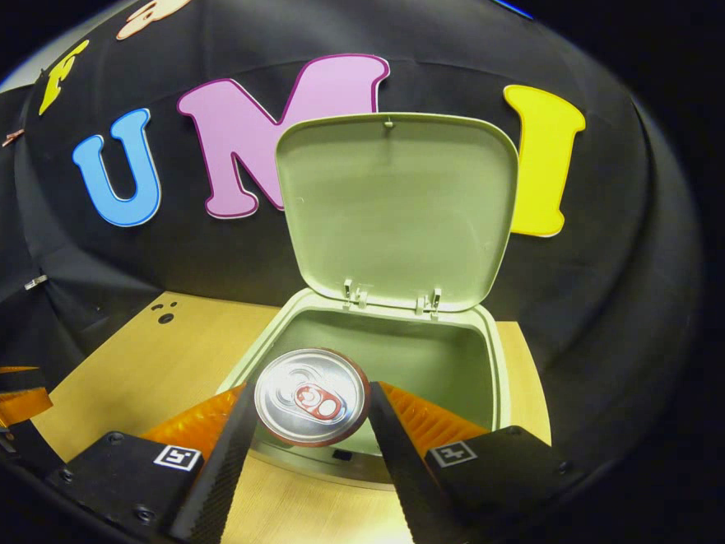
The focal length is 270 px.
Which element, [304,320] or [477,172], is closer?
[477,172]

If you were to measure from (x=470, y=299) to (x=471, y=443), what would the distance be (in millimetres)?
176

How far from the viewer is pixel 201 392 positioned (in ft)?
1.269

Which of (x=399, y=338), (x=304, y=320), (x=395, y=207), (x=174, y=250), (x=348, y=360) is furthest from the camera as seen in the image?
(x=174, y=250)

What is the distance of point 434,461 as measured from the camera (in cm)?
6.3

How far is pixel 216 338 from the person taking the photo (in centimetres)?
53.4

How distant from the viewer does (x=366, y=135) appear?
16.5 cm

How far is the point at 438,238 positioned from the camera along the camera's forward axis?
206 mm

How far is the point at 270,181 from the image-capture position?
0.379 m

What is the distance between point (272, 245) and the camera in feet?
1.560

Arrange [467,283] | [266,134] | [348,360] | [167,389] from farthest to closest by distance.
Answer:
1. [167,389]
2. [266,134]
3. [467,283]
4. [348,360]

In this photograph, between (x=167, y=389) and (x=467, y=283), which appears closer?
(x=467, y=283)

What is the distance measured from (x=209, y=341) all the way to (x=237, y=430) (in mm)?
546

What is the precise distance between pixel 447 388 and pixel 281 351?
0.691 ft

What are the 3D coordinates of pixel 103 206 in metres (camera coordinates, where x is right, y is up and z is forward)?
(-0.627, 0.197, 0.390)

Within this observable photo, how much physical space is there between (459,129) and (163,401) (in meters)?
0.635

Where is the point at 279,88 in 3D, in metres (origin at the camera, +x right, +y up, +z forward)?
(-0.099, 0.301, 0.274)

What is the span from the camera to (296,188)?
0.664ft

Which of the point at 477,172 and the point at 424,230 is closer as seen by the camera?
the point at 477,172

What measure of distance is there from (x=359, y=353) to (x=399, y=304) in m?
0.119

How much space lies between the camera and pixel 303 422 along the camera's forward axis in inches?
4.28

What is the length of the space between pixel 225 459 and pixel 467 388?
8.54 inches

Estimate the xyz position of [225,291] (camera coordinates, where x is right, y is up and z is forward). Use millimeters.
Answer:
(-353, -59, 618)
